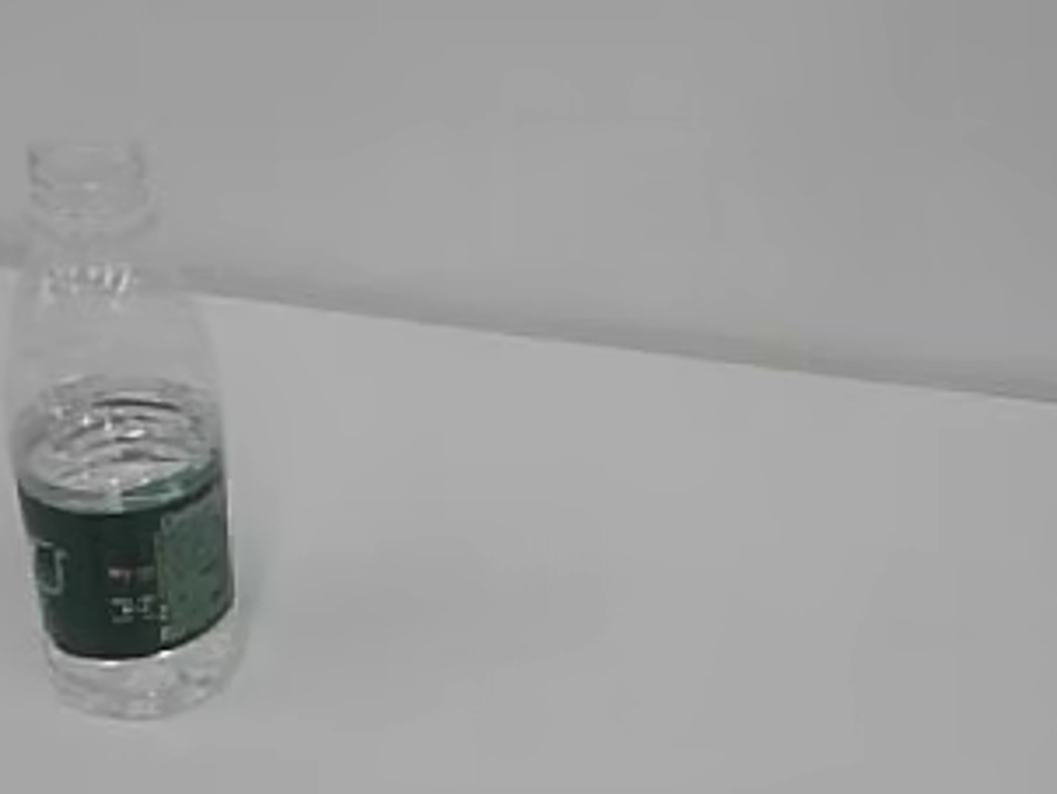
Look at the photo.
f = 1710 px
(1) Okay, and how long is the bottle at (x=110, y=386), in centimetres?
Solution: roughly 17.4 centimetres
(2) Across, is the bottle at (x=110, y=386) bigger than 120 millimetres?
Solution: no
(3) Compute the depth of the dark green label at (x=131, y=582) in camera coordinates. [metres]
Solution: roughly 0.504 metres
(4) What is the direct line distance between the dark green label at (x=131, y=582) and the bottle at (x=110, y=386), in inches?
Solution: roughly 2.3 inches
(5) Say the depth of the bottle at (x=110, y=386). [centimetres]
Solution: roughly 47.8 centimetres
